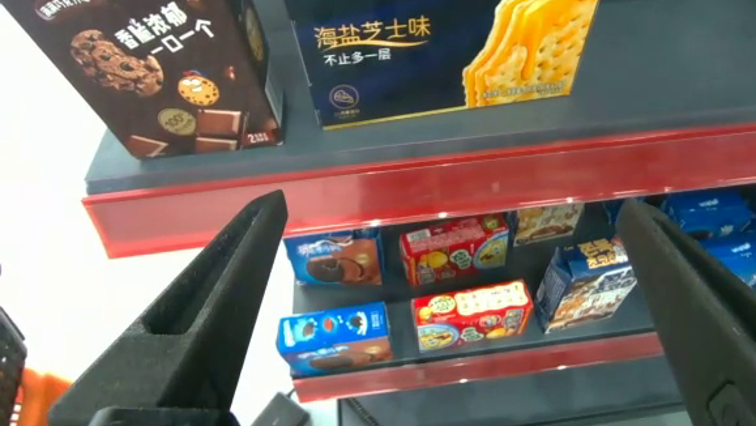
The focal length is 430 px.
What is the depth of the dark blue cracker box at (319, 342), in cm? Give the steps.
Actual span ≈ 12.6 cm
Endpoints: (279, 349), (387, 332)
Span in the image = √((387 − 279)² + (349 − 332)²) = 109 px
Distance from the camera = focal length × actual span ÷ span in the image = 430 × 12.6 ÷ 109 = 49.7 cm
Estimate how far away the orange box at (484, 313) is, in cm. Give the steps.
Actual span ≈ 14.0 cm
Endpoints: (416, 325), (532, 305)
Span in the image = √((532 − 416)² + (325 − 305)²) = 118 px
Distance from the camera = focal length × actual span ÷ span in the image = 430 × 14.0 ÷ 118 = 51.0 cm
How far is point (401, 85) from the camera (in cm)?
23.3
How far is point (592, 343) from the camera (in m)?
0.56
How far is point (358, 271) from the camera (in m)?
0.59
